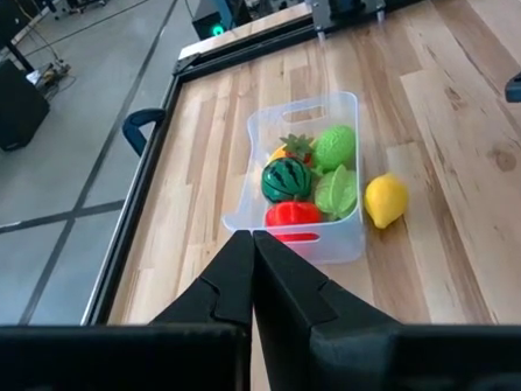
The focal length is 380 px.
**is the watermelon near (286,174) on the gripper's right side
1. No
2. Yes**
2.

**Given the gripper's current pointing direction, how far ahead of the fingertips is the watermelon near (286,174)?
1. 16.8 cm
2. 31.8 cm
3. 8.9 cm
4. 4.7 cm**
2.

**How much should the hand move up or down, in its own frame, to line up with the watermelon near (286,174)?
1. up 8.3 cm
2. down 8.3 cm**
2.

